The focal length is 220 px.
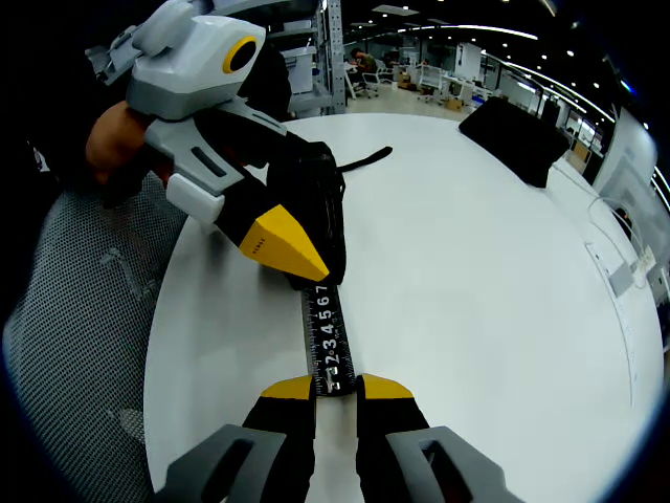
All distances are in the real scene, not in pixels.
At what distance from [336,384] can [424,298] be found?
0.294ft

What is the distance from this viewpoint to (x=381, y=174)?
0.243 meters

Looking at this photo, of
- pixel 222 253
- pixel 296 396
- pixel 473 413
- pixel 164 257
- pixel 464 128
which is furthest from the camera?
pixel 464 128

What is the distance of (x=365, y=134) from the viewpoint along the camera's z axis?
0.319m

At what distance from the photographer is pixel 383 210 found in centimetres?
20.7

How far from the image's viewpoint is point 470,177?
24.4cm

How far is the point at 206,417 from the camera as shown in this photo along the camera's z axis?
0.107 m

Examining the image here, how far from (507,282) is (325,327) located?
6.42 inches

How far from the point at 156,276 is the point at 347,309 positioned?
0.740 feet

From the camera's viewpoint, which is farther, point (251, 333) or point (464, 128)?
point (464, 128)

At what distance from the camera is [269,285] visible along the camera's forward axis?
16.9 centimetres

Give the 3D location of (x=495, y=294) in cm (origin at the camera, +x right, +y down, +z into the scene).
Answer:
(13.3, 2.4, 15.0)

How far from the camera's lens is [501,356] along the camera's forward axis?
0.398 feet

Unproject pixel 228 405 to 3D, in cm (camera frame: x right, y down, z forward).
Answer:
(-7.2, 9.3, 11.4)

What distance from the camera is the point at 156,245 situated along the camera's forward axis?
0.206 meters

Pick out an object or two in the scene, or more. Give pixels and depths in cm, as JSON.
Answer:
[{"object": "blade", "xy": [326, 330], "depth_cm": 13.2}, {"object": "case", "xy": [314, 205], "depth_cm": 12.8}]

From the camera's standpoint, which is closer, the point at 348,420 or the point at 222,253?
the point at 348,420

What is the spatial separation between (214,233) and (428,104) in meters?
4.128
